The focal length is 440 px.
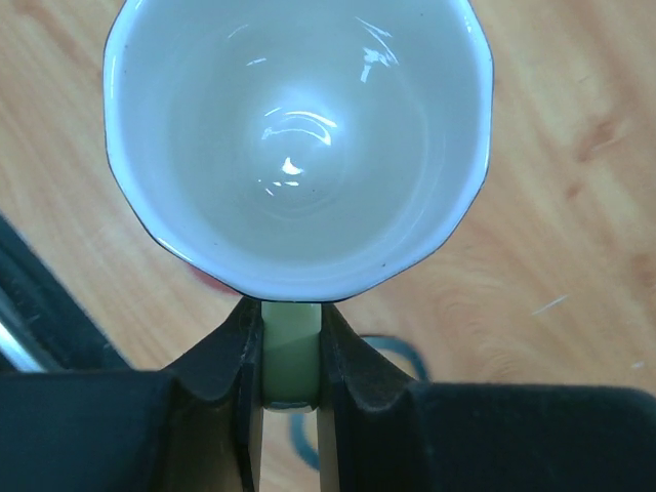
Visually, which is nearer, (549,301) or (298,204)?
(298,204)

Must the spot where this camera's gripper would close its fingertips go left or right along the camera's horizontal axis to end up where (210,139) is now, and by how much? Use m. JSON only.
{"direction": "left", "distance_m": 0.018}

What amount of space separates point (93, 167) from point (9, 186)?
0.145ft

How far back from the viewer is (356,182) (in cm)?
12.0

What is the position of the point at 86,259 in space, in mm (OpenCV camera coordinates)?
(-128, 7, 225)

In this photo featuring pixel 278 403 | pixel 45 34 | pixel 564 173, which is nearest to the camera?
pixel 278 403

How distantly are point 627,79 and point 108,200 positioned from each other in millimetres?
289

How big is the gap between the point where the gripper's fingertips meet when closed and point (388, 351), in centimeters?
12.4

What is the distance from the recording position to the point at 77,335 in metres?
0.25

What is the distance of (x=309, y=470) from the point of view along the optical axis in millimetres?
258

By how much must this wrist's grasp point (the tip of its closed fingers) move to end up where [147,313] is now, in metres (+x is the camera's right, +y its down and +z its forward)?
(-0.087, 0.017, 0.085)

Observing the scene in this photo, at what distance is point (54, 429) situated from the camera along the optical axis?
3.0cm

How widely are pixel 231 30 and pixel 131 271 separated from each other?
16.3 centimetres

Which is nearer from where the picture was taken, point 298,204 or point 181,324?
point 298,204

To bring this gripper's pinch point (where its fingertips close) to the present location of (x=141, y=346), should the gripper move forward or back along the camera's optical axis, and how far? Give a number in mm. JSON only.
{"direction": "forward", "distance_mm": 87}

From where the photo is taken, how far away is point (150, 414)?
3.3 centimetres

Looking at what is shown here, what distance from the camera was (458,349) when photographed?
262 millimetres

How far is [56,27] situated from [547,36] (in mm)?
254

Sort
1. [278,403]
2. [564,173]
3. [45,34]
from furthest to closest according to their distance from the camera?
[564,173]
[45,34]
[278,403]

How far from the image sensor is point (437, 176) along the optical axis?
10.5cm

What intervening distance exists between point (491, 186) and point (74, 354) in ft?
0.85

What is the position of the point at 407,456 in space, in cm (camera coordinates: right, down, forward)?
(0.6, 1.7, 3.6)

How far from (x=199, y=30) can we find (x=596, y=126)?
23.8 cm

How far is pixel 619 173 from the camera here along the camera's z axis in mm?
261

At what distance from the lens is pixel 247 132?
11.8 centimetres

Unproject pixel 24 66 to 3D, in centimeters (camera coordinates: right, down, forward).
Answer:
(-15.2, -9.0, 20.9)

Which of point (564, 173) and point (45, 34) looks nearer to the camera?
point (45, 34)
